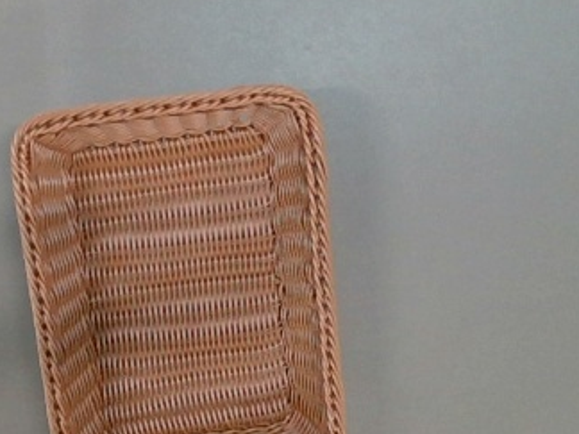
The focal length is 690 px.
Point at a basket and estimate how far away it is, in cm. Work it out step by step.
Position in the image: (176, 213)
Opposite edges: (34, 317), (331, 282)
Size in the image = √((331 - 34)² + (317 - 282)²) = 299 px
Physical size ≈ 24.2 cm
Depth = focal length · physical size / size in the image = 690 · 24.2 / 299 = 55.8 cm
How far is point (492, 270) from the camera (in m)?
0.607
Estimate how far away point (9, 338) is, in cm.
61.9
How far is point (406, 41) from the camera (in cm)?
57.7
